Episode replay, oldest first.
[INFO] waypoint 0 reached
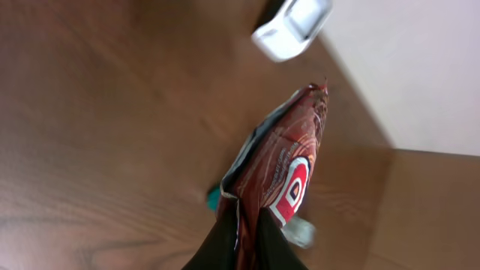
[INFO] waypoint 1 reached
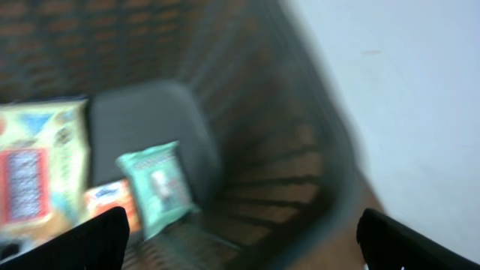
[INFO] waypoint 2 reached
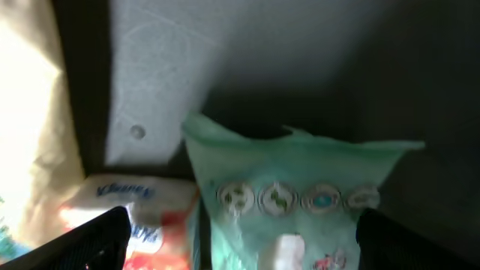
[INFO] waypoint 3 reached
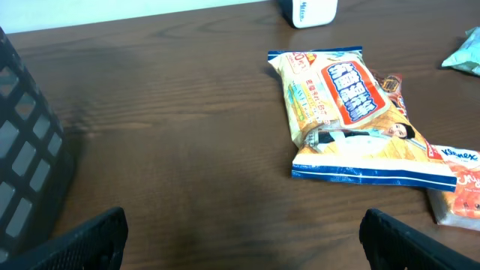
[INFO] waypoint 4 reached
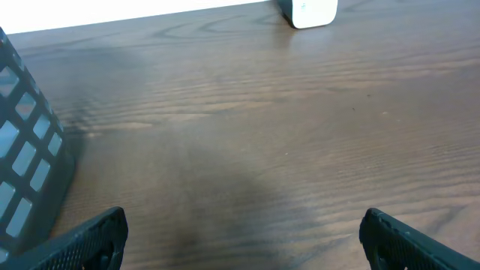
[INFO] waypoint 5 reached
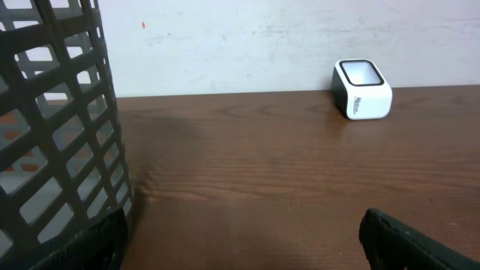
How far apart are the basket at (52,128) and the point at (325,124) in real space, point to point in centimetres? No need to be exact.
Approximately 43 cm

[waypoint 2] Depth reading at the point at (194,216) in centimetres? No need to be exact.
Approximately 10 cm

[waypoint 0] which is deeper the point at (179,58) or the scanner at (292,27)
The scanner at (292,27)

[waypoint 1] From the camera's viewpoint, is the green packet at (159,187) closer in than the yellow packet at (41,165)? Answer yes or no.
No

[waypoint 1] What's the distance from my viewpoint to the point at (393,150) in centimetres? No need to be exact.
Approximately 55 cm

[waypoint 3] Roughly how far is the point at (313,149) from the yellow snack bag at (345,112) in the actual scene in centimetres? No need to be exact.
Approximately 7 cm

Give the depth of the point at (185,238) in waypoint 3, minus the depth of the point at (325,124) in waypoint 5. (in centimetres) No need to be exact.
-26 cm

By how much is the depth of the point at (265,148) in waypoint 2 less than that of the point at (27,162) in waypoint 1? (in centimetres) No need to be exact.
20 cm

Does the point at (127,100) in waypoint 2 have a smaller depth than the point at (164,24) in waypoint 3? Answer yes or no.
Yes

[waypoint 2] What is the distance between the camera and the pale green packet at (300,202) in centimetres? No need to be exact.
Approximately 9 cm

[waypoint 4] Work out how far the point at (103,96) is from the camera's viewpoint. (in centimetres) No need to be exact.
Approximately 34 cm

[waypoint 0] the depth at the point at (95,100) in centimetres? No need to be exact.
Approximately 29 cm

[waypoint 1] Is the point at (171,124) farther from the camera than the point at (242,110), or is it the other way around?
The point at (171,124)

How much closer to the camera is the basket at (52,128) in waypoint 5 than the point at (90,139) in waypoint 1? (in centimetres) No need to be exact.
22 cm

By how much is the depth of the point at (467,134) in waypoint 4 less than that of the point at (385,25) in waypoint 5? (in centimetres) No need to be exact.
28 cm

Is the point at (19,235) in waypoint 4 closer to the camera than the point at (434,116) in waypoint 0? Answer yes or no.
Yes

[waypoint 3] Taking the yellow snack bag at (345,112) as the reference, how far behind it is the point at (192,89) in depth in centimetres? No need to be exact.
Approximately 10 cm

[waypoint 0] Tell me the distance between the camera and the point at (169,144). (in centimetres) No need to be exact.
Approximately 36 cm

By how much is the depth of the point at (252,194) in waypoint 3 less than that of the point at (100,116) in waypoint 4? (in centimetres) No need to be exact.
7 cm

